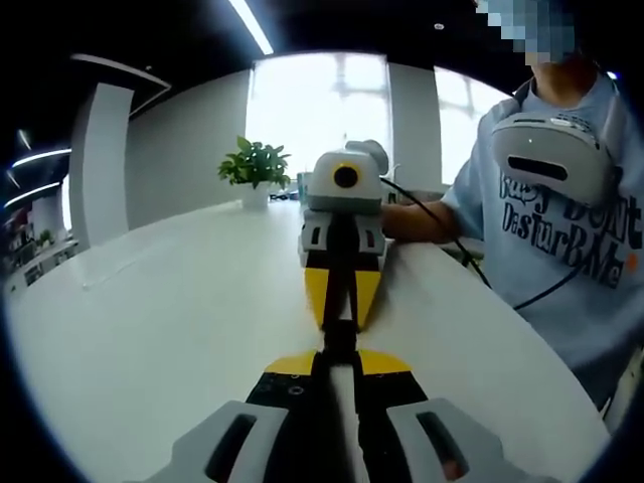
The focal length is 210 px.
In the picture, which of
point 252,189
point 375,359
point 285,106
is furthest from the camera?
point 285,106

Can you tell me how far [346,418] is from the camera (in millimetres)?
79

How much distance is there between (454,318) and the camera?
14.9 cm

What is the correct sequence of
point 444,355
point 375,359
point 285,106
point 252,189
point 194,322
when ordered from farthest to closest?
point 285,106, point 252,189, point 194,322, point 444,355, point 375,359

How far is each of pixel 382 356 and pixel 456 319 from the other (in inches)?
3.73

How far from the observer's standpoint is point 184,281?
21.7cm

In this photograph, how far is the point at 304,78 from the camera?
1.883m

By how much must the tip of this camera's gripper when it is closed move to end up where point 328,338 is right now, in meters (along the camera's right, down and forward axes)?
(0.001, 0.005, 0.006)

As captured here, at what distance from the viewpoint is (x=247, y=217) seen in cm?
66.7

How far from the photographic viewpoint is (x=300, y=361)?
9.2 centimetres

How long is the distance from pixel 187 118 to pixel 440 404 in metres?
3.184

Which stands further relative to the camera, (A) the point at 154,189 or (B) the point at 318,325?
(A) the point at 154,189

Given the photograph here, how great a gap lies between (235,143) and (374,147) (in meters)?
2.468

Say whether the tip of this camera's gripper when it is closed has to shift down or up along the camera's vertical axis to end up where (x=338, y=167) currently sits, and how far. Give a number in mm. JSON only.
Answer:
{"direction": "up", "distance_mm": 131}

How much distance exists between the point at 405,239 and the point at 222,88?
2.919m

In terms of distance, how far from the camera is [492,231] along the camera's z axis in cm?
23.2

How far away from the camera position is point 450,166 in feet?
6.952

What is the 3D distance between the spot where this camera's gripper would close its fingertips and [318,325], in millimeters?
22

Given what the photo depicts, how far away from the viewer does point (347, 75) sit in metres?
1.864

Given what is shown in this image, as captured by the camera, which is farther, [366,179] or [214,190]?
[214,190]

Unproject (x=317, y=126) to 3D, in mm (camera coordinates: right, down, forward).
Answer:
(-152, -1421, 2085)

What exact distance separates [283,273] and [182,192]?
2762 millimetres

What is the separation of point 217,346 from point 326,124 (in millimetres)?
2468

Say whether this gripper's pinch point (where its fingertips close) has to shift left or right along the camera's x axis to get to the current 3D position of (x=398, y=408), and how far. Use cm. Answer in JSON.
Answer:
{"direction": "right", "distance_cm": 2.4}

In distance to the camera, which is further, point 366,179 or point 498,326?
point 366,179

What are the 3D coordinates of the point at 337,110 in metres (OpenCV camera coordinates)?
(0.074, -1.617, 2.022)

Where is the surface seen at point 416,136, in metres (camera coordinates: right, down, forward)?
(0.966, -1.325, 2.020)
